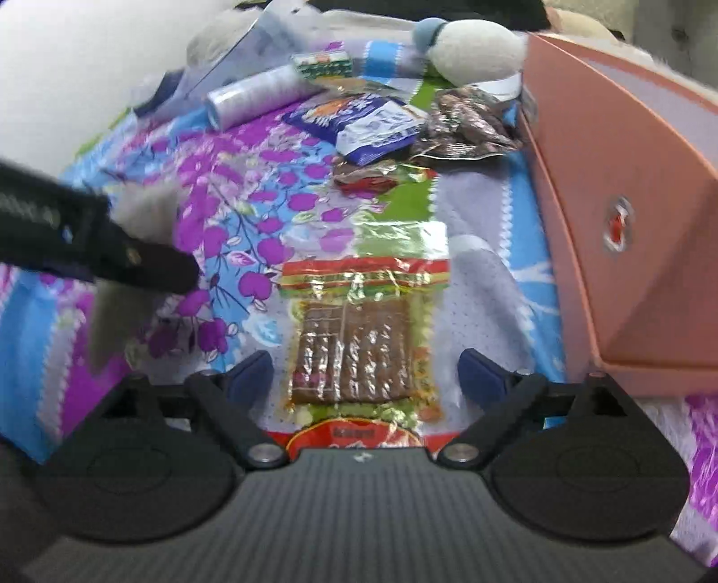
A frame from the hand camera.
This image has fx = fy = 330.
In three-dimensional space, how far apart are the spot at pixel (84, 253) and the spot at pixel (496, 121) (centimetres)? I get 29.1 cm.
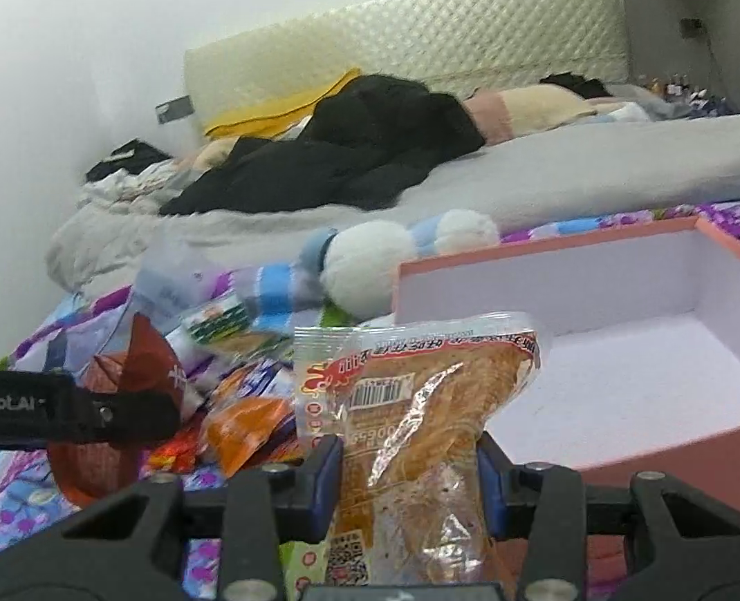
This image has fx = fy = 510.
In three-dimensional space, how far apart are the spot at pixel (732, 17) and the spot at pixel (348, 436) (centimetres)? I get 223.4 cm.
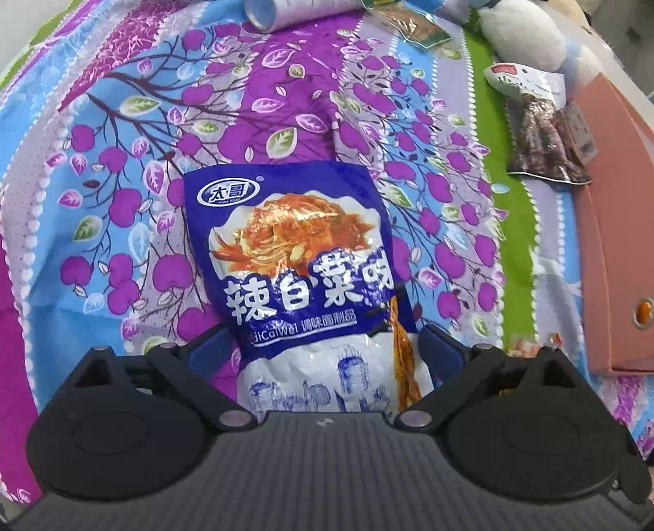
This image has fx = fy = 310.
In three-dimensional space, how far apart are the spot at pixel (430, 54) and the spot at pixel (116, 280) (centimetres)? I get 35.8 cm.
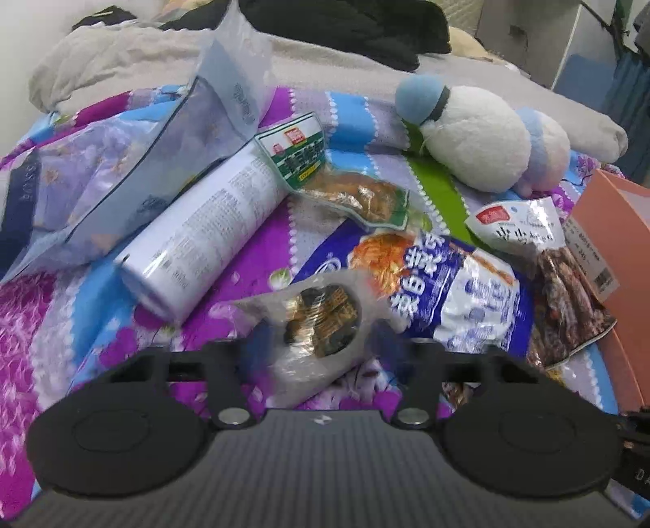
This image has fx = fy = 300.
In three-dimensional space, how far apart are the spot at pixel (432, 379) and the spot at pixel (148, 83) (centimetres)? I get 44.5 cm.
